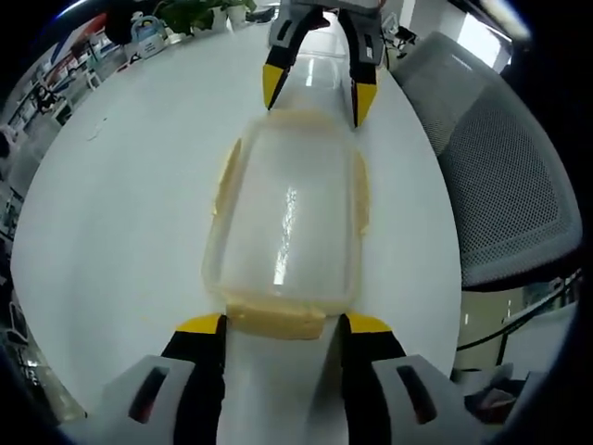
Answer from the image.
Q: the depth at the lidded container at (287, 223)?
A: 14.3 centimeters
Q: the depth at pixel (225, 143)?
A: 17.4 centimeters
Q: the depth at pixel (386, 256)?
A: 13.4 centimeters
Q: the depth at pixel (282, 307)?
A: 11.8 centimeters
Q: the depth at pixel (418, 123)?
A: 20.4 centimeters
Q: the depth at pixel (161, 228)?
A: 14.0 centimeters
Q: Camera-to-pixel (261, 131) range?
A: 17.9 centimeters
